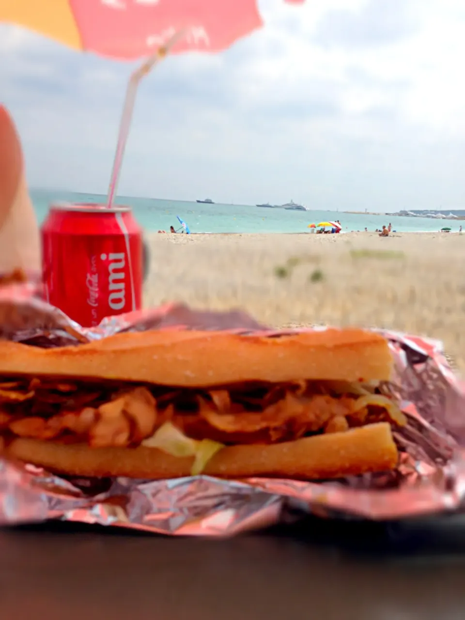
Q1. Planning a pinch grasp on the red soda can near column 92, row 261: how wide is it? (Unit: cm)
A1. around 6.6 centimetres

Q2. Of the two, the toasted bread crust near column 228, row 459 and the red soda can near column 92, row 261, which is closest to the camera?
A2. the toasted bread crust

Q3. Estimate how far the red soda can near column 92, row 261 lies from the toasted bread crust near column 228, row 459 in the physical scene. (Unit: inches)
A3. around 6.3 inches

